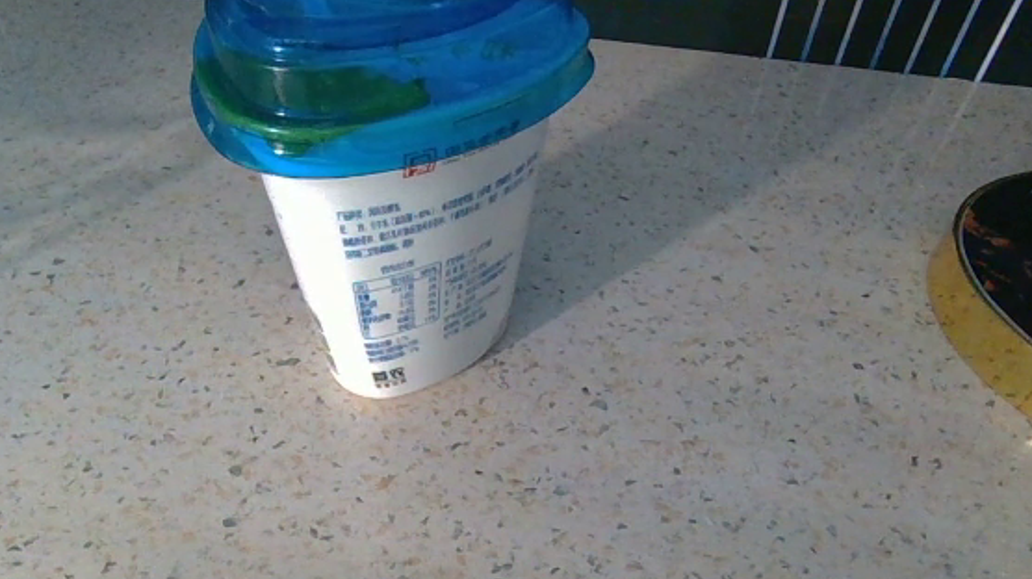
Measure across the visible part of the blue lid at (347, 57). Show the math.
Physical span ≈ 9.1 cm
Opposite edges: (195, 57), (591, 57)
Span in the image = 591 − 195 = 396 px
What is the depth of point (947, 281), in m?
0.256
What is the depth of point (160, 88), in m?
0.365
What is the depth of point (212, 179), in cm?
31.0
